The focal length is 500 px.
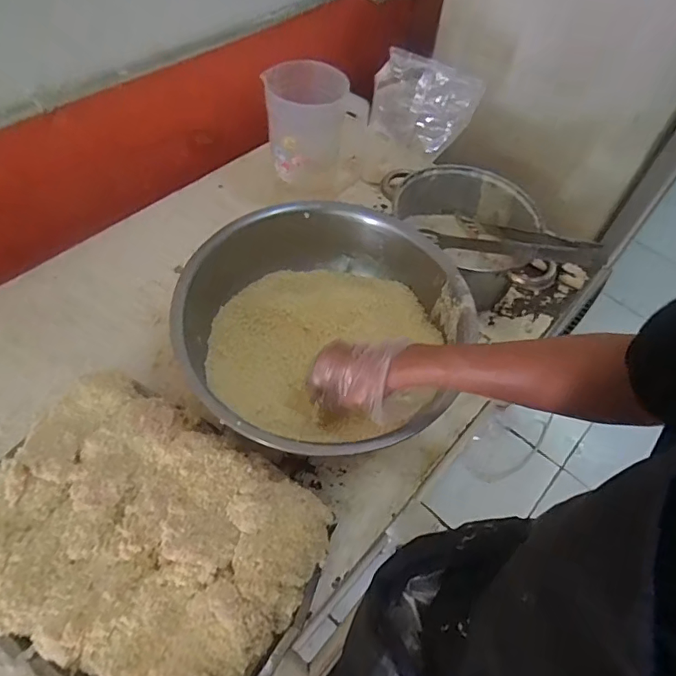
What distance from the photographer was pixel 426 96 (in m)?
0.829

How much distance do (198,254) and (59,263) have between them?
26.0 cm

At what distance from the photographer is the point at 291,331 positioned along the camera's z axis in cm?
72.8

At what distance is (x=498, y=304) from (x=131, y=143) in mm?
733

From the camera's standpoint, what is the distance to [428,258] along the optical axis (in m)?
0.723

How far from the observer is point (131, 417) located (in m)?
0.584

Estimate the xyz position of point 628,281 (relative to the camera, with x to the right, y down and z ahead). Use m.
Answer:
(1.192, -0.230, 2.050)

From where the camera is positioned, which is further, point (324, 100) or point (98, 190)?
point (98, 190)

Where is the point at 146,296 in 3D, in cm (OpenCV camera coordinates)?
(-30.4, -6.5, 79.0)

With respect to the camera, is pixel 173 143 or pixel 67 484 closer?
pixel 67 484

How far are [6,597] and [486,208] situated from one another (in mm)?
825

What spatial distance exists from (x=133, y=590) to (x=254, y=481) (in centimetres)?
16.0

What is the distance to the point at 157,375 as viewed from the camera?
71.4 cm

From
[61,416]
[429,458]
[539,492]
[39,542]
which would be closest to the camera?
[39,542]

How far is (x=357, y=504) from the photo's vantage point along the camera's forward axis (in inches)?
24.81

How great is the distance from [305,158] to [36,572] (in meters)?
0.726

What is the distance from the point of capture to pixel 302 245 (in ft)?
2.494

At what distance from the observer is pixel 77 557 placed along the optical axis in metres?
0.526

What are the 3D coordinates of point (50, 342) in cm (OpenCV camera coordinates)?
(-42.0, 0.7, 72.8)

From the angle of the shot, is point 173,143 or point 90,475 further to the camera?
point 173,143

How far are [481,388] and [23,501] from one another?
0.511 m

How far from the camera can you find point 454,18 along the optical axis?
3.753 ft

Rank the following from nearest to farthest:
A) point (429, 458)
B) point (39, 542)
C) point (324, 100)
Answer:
point (39, 542) < point (429, 458) < point (324, 100)
